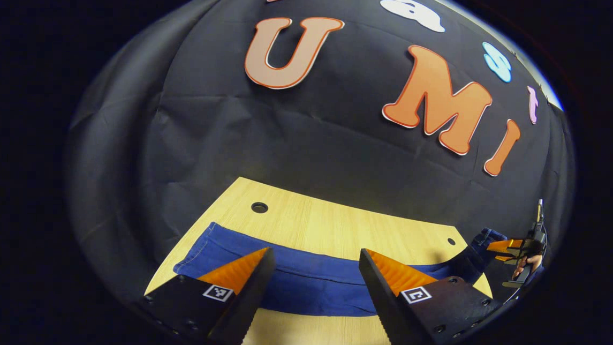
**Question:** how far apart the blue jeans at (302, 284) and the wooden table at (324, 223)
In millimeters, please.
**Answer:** about 282 millimeters

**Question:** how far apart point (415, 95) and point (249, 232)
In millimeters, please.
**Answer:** about 656 millimeters

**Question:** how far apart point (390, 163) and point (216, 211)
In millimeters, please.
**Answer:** about 603 millimeters

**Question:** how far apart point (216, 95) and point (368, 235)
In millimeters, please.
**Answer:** about 802 millimeters

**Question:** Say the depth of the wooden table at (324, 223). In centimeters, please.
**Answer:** about 57.2 centimeters

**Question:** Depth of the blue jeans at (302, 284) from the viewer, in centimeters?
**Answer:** about 31.8 centimeters

